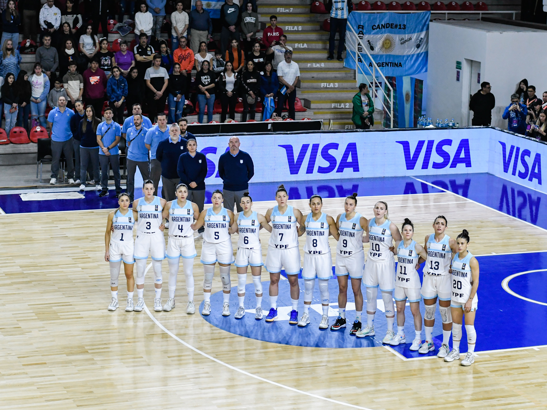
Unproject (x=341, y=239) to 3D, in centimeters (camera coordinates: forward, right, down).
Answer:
(1102, 91, 45)

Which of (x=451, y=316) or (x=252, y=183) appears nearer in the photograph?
(x=451, y=316)

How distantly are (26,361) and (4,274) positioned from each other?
3.62m

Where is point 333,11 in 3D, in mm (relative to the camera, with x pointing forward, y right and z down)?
(25220, 1826, -5893)

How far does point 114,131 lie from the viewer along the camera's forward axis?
18.0 meters

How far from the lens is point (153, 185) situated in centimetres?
1206

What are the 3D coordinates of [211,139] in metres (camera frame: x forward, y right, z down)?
(19.70, -1.46, -1.55)

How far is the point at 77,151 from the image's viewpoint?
19.3 meters

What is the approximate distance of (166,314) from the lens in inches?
468

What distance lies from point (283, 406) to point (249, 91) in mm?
14462

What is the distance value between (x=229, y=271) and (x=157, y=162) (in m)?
5.14

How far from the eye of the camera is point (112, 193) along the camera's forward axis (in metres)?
19.0

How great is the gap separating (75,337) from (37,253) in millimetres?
4078

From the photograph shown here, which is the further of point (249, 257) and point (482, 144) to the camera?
point (482, 144)

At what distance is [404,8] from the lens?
28.3m

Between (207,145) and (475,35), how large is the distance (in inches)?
398

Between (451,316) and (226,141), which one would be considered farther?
(226,141)

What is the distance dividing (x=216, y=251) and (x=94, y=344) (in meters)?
2.07

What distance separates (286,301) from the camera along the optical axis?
12.5 metres

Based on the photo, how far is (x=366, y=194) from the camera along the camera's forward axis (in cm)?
1941

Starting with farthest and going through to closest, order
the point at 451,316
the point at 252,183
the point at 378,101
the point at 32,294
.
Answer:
the point at 378,101 → the point at 252,183 → the point at 32,294 → the point at 451,316

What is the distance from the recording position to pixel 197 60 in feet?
74.6

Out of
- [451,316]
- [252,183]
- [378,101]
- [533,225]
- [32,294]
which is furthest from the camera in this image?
[378,101]
